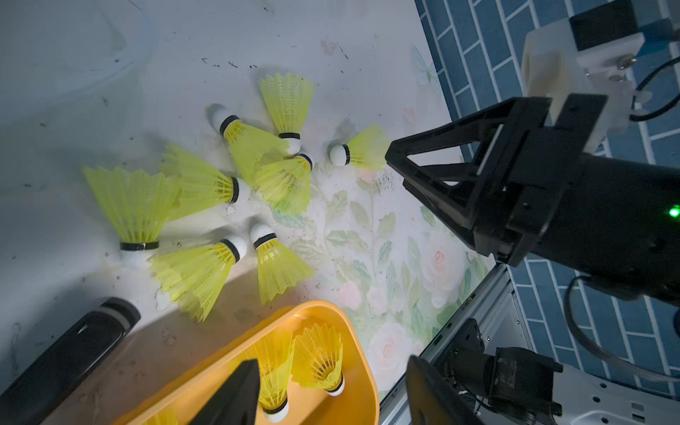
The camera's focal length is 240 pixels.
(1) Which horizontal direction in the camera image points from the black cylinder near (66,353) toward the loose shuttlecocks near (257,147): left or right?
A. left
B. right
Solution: B
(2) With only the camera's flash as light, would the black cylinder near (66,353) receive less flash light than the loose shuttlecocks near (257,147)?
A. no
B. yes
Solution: A
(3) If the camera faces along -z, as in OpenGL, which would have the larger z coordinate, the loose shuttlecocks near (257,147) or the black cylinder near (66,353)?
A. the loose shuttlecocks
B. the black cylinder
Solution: B
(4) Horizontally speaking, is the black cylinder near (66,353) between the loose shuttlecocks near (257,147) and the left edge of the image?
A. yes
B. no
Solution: A
